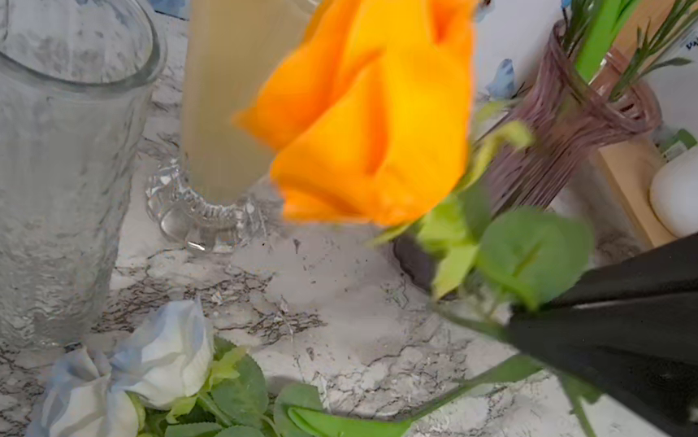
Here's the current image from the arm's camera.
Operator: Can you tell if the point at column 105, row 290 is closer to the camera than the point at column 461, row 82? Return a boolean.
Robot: false
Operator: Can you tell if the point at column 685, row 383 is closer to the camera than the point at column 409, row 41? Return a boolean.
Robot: false
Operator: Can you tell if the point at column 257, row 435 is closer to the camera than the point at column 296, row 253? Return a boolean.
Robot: true
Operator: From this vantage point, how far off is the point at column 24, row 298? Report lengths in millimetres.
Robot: 277 mm
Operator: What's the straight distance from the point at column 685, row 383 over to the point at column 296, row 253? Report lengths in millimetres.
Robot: 345 mm
